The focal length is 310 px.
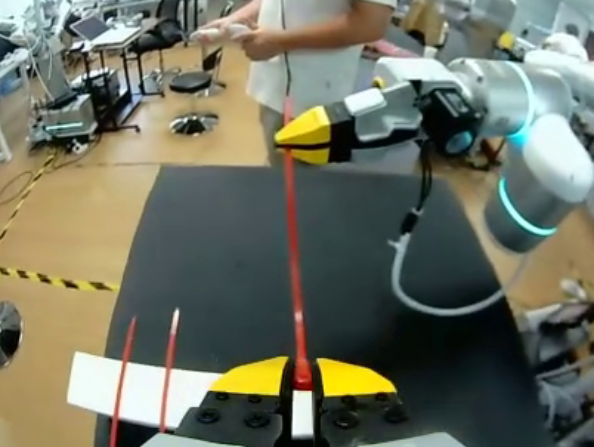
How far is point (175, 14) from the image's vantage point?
2.287 m

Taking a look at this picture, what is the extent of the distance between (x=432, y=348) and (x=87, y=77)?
247.7cm

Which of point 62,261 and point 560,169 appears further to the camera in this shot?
point 62,261

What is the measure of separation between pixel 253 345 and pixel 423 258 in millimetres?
337

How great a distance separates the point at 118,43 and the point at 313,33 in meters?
1.656

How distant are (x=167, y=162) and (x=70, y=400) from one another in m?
1.870

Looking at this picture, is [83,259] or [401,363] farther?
[83,259]

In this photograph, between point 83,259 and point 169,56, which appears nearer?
point 83,259

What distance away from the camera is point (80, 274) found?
1.265 m

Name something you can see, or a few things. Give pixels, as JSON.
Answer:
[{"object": "tape", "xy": [293, 231]}]

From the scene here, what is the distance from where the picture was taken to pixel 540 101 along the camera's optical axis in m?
0.264

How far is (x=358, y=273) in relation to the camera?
0.508 metres

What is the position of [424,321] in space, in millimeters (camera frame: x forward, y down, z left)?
(451, 156, -202)

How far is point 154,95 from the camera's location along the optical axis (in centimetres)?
256.6

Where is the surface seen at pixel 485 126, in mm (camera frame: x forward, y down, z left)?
(279, -104, -200)

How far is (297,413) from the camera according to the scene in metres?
0.257

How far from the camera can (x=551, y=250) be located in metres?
1.672

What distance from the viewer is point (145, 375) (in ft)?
0.868
